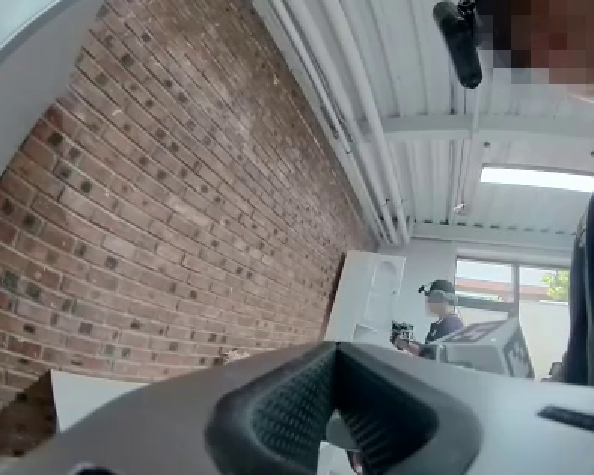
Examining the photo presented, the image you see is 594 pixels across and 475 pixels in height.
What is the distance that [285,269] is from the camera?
1482 mm

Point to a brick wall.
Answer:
(154, 202)

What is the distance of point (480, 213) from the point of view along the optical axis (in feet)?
8.20

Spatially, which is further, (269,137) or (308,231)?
(308,231)

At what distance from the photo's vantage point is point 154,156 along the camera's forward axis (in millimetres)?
740

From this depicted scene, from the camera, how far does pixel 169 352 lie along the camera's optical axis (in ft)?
2.73

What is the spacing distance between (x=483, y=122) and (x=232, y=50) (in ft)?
5.98

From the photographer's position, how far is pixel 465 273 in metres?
2.84

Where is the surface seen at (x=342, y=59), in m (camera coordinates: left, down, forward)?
(-0.281, -1.256, 1.327)

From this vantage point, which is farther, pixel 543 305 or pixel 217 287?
pixel 543 305

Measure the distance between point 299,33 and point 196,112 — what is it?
0.82 meters

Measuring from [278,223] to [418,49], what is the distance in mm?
1568

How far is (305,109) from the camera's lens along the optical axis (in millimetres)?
1504

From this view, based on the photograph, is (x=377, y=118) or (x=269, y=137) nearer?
(x=269, y=137)

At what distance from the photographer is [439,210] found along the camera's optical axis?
9.194 ft

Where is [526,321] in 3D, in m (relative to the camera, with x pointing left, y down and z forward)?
(-3.225, 1.268, 2.155)

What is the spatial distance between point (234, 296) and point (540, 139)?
241.7 centimetres

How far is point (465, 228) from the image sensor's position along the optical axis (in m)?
2.85
